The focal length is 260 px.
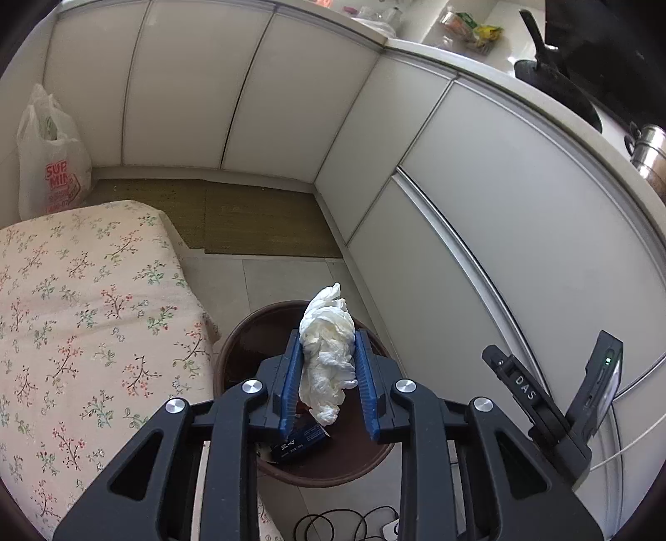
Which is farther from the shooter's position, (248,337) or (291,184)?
(291,184)

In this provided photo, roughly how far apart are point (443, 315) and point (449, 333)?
4.3 centimetres

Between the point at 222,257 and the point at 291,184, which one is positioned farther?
the point at 291,184

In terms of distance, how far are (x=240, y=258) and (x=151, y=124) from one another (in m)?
0.583

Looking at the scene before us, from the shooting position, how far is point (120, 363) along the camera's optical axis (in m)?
0.226

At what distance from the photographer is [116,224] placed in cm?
33.8

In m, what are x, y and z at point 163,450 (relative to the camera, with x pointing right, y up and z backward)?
(-0.043, -0.045, -0.044)

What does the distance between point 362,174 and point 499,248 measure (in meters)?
0.508

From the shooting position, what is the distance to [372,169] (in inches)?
28.83

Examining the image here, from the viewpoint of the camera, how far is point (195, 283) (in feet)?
2.078

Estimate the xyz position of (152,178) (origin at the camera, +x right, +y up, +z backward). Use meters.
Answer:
(-0.684, 0.378, -0.775)

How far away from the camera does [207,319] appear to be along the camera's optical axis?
363 mm

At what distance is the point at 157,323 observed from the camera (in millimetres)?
285

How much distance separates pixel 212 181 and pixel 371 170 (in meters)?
0.630

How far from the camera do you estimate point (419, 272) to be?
0.584m

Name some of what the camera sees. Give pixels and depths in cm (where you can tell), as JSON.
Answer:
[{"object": "floor mat", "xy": [258, 220], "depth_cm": 89.3}, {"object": "white plastic bag", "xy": [49, 167]}, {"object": "brown trash bin", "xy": [237, 345], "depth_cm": 30.6}, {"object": "floral cloth", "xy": [83, 316]}, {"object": "crumpled white tissue", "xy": [326, 353], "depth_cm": 10.7}]

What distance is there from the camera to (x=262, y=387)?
76mm

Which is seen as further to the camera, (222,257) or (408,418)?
(222,257)
